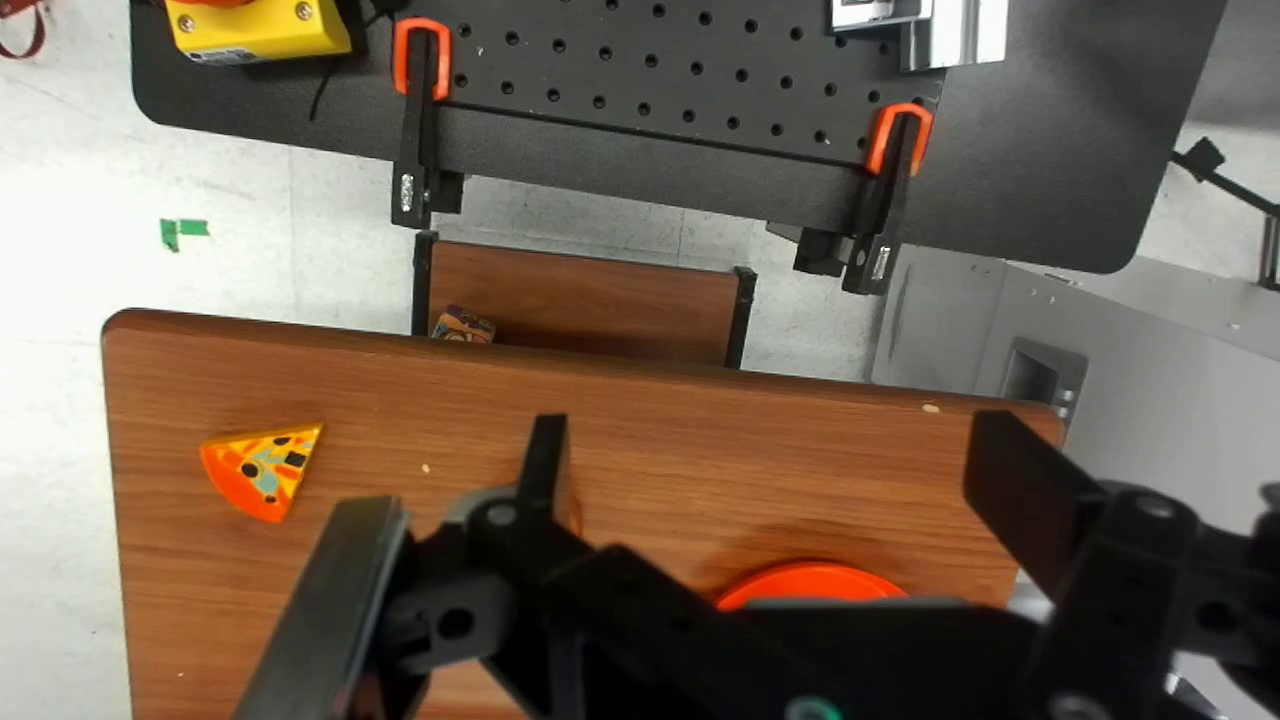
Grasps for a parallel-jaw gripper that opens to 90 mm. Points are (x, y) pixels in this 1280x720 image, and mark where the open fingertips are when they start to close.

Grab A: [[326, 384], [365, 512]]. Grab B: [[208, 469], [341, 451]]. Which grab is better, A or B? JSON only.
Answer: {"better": "B", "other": "slips"}

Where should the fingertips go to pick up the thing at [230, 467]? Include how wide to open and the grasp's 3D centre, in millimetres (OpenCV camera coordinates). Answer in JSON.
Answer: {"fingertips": [[264, 410], [298, 519]], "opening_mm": 74, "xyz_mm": [-219, 63, 445]}

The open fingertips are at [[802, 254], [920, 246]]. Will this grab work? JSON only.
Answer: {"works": true}

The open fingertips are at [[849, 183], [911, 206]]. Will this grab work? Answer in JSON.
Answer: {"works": true}

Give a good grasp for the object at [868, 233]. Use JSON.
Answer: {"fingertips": [[828, 189], [925, 225]]}

